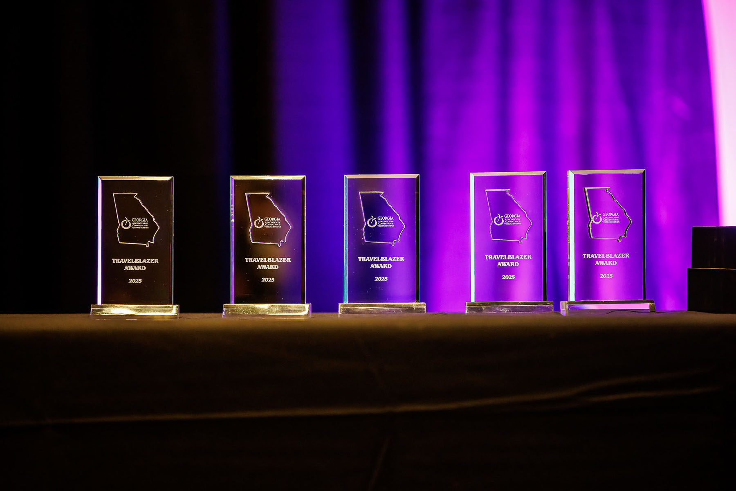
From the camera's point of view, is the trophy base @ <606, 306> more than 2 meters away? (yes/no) No.
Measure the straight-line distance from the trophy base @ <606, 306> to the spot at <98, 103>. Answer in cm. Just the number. 85.7
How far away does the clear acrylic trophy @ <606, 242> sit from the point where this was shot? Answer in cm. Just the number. 76.5
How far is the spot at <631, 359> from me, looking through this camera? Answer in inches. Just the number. 26.6
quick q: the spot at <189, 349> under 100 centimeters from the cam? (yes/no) Yes.
